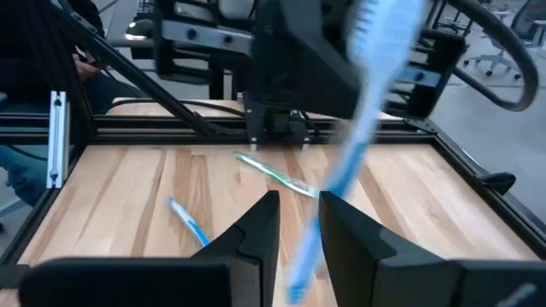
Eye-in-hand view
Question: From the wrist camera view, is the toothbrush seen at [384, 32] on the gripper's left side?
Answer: No

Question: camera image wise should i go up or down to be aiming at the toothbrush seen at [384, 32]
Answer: The answer is up.

